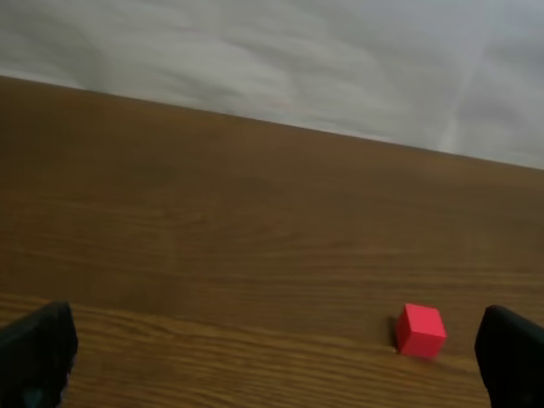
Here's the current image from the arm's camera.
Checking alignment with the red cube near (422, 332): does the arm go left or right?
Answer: Right.
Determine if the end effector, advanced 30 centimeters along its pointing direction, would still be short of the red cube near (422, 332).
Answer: Nope.
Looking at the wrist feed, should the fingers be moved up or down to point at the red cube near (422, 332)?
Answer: Down.
